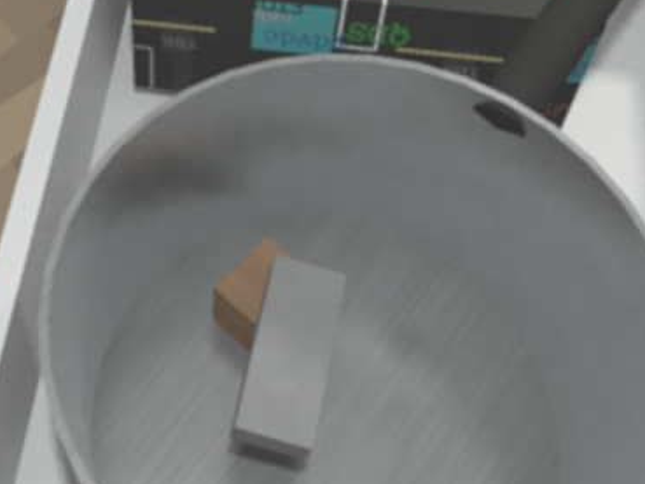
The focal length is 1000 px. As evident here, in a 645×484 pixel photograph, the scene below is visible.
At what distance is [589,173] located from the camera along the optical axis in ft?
1.166

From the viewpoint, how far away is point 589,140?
501 millimetres

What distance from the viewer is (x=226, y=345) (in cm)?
42.7

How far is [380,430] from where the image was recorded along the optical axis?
0.418 metres

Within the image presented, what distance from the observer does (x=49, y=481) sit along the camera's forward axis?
0.396 m

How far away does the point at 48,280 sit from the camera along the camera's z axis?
31.2cm

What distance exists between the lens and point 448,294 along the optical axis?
450 millimetres
